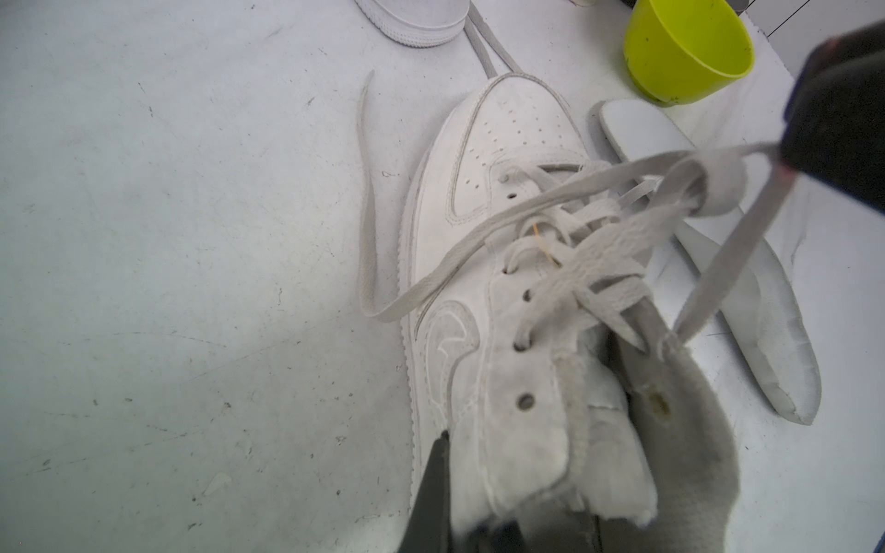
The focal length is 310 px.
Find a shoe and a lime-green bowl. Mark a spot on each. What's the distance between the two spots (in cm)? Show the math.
Shoe: at (422, 24), depth: about 20.6 cm
Lime-green bowl: at (687, 56), depth: about 24.2 cm
Gap across the image: about 20.3 cm
Depth gap = 24.2 - 20.6 = 3.6 cm
Distance = sqrt(gap across the image^2 + depth gap^2) = sqrt(20.3^2 + 3.6^2) = 20.6 cm
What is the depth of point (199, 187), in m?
0.152
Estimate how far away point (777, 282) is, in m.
0.215
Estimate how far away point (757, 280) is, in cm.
21.5
